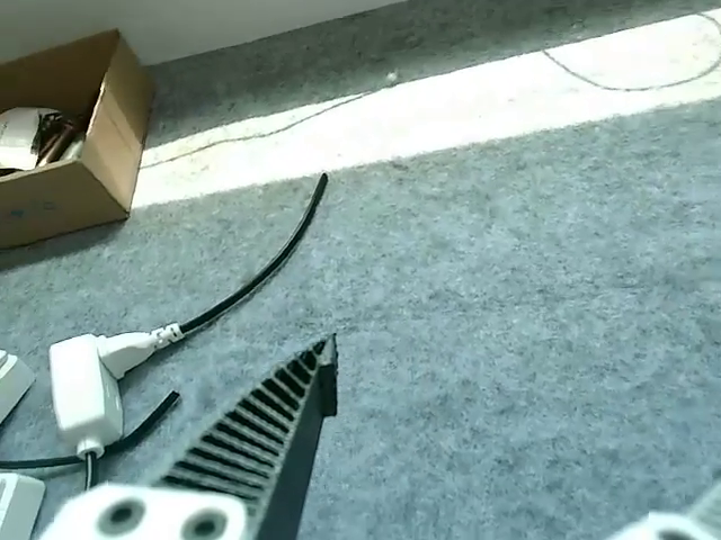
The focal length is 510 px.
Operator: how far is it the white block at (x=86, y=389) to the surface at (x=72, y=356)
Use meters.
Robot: 0.021
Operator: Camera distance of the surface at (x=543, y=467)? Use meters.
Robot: 0.188
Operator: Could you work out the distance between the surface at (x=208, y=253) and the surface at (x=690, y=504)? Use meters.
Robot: 0.248
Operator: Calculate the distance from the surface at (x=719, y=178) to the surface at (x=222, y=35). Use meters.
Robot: 0.368
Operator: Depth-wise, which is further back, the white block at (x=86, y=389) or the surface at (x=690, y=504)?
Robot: white block at (x=86, y=389)
